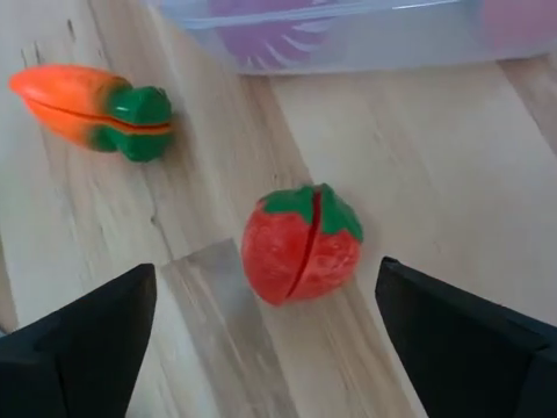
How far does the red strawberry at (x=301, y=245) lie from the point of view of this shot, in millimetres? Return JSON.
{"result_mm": 127}
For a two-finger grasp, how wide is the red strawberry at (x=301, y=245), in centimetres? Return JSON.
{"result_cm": 4.5}
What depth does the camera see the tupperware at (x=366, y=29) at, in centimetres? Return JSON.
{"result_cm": 12.7}
